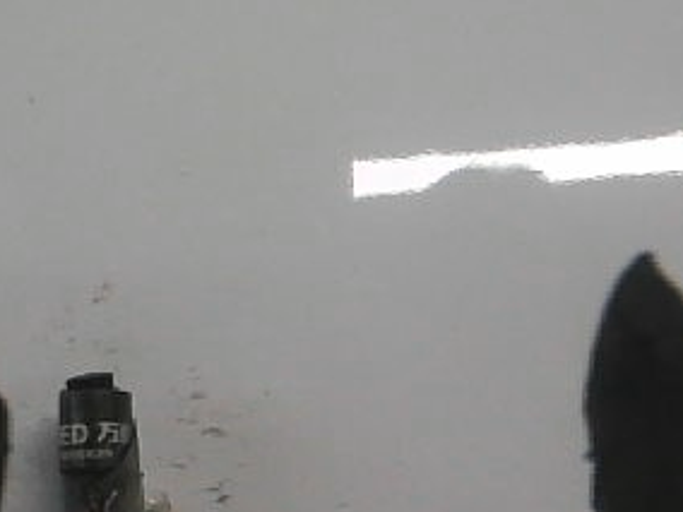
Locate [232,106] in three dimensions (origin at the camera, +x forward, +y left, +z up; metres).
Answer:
(0.344, 0.032, 0.044)

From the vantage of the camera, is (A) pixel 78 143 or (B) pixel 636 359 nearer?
(B) pixel 636 359

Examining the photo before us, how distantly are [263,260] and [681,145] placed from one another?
12.9 cm

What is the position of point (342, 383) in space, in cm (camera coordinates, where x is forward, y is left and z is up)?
(34.8, 0.0, -3.7)

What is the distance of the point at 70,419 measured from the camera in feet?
1.03

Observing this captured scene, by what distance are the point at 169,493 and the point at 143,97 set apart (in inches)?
4.50

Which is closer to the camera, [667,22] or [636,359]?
[636,359]

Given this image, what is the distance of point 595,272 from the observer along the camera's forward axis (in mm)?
352

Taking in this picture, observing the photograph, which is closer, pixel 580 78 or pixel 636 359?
pixel 636 359

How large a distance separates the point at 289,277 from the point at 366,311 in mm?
25

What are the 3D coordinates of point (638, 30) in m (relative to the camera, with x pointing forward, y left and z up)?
(0.352, -0.089, 0.068)

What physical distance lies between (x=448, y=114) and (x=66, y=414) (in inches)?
5.43

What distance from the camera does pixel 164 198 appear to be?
1.127 feet

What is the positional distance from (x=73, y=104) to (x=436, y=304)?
12.2cm

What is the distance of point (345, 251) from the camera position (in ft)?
1.14

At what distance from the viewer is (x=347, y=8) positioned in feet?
1.14

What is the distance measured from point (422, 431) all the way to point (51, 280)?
116 millimetres

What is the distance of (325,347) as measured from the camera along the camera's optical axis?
0.35 metres

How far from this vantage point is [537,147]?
0.35 m

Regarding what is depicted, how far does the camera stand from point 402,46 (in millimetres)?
347

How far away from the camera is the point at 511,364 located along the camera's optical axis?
13.81 inches
